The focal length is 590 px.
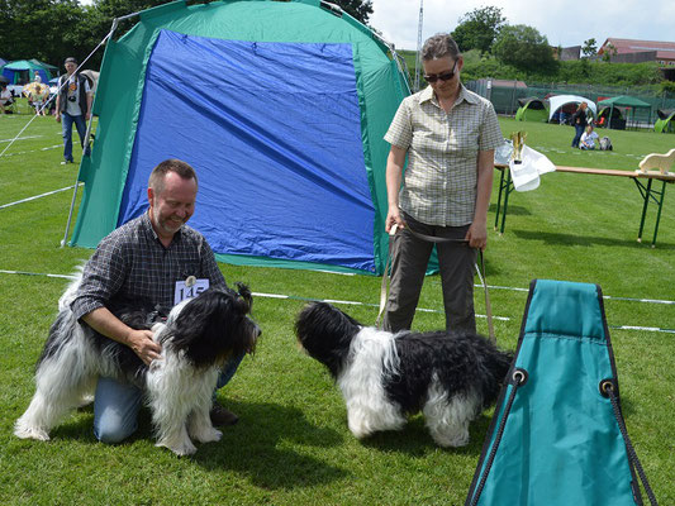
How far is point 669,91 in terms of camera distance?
4681 centimetres

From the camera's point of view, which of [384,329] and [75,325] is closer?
[75,325]

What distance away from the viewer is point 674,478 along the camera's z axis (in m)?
2.75

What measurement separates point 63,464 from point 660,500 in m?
2.56

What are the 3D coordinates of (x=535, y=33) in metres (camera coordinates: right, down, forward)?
(22.94, -25.57, 70.35)

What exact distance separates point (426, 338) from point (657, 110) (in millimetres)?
45243

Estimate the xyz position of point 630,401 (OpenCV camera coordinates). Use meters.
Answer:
(1.66, 0.85, 3.46)

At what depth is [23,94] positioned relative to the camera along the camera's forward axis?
27.3 m

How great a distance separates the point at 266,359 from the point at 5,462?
1583 mm

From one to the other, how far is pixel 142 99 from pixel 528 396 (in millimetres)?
4651

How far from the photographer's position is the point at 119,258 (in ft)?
8.52

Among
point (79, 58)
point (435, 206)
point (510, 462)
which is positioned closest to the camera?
point (510, 462)

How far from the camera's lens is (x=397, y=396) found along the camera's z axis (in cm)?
279

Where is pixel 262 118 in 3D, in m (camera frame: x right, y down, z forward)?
(-0.68, -1.23, 5.41)

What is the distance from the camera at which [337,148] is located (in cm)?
535

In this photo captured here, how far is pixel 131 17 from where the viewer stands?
516 cm

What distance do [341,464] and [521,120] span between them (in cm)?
3829

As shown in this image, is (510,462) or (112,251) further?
(112,251)

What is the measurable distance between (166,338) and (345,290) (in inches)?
107

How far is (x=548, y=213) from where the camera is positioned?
9.41 m

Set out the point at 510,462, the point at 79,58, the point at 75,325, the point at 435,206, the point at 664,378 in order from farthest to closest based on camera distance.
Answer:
the point at 79,58 > the point at 664,378 > the point at 435,206 > the point at 75,325 > the point at 510,462

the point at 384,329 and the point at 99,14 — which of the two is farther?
the point at 99,14

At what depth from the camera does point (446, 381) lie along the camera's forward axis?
276cm
